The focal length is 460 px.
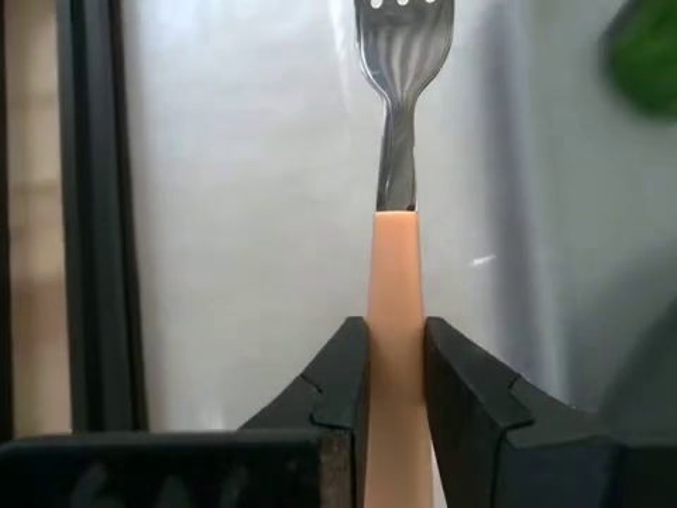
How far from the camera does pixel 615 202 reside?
0.199 m

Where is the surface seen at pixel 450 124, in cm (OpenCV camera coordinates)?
(4.9, -5.6, 19.9)

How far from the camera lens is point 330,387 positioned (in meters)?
0.070

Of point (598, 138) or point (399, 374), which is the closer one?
point (399, 374)

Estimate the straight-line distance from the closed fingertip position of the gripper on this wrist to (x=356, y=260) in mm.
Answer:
84

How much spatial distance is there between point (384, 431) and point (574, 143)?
17.1 cm

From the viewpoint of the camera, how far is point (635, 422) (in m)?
0.169

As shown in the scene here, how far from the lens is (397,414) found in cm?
9.3

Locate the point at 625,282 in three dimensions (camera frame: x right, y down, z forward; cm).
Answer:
(12.4, 1.3, 19.2)

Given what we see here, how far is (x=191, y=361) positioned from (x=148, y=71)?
0.423ft

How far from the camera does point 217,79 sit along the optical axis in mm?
206

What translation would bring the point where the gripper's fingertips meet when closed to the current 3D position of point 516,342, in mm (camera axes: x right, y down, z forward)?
(59, 16, 73)

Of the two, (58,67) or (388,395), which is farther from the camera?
(58,67)

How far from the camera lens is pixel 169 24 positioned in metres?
0.211

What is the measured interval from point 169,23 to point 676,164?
240mm

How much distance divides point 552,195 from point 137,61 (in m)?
0.194

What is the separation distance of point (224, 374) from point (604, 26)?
0.772 feet

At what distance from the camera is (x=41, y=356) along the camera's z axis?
17.4cm

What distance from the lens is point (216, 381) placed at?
182 millimetres

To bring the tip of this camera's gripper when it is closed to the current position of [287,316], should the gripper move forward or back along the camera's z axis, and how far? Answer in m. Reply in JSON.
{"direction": "forward", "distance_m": 0.078}

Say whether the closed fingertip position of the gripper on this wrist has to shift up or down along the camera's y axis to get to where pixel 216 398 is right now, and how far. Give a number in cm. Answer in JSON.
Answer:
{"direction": "down", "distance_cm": 3.7}

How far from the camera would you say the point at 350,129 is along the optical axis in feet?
0.663

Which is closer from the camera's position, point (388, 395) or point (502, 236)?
point (388, 395)

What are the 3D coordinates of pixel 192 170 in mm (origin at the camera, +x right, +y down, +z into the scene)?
(-62, -36, 198)

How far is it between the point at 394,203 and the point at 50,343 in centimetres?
14.8
